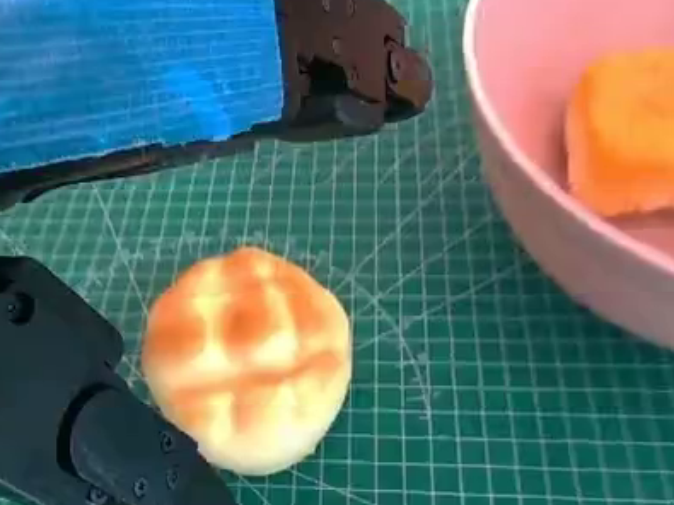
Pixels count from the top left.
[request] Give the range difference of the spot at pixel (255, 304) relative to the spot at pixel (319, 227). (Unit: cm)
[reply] Around -7.3 centimetres
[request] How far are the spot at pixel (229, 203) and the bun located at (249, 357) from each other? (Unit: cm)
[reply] Around 11.0 centimetres
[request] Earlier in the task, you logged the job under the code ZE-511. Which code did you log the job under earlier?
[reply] I logged the job under the code ZE-511.
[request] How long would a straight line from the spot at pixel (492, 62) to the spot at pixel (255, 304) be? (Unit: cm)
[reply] Around 11.7 centimetres
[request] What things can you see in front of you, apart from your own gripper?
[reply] A bun, a pink bowl, an orange block-like item and a green cutting mat
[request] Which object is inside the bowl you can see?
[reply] The orange block-like item
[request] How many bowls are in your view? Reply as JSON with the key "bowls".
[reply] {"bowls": 1}
